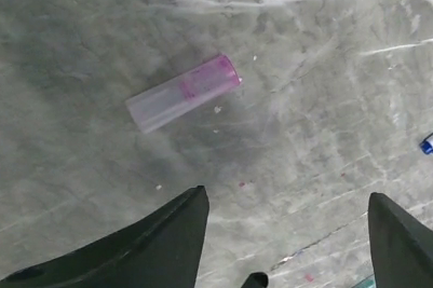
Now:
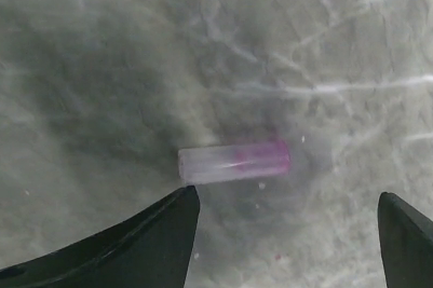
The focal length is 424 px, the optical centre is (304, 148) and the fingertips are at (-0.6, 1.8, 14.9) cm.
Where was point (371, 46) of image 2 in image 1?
out of view
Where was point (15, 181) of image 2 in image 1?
out of view
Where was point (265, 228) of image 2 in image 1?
[225, 154]
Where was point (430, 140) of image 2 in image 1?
[384, 56]
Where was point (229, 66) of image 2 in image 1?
out of view
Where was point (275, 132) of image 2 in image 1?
[225, 51]
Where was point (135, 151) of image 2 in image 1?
[78, 77]
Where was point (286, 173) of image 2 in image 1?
[241, 94]
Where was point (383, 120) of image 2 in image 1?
[335, 35]
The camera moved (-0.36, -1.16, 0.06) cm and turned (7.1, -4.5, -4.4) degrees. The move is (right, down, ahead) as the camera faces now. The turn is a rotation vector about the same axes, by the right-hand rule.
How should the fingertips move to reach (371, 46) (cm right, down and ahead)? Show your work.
Match in image 1: out of view, so can't triangulate
Depth by eye ≈ 15.2 cm
Right of the camera = (x - centre x) × depth / focal length = (371 - 304) × 15.2 / 424 = 2.4 cm
Down from the camera = (y - centre y) × depth / focal length = (46 - 148) × 15.2 / 424 = -3.7 cm
From the fingertips = (right, down, depth) - fingertips = (2.4, -3.7, 15.2) - (-0.6, 1.8, 14.9) = (3.0, -5.5, 0.3) cm
Between the fingers? no
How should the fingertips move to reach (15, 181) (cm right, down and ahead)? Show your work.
Match in image 1: out of view, so can't triangulate
Depth by eye ≈ 13.0 cm
Right of the camera = (x - centre x) × depth / focal length = (15 - 304) × 13.0 / 424 = -8.9 cm
Down from the camera = (y - centre y) × depth / focal length = (181 - 148) × 13.0 / 424 = 1.0 cm
From the fingertips = (right, down, depth) - fingertips = (-8.9, 1.0, 13.0) - (-0.6, 1.8, 14.9) = (-8.3, -0.8, -1.9) cm
Between the fingers? no
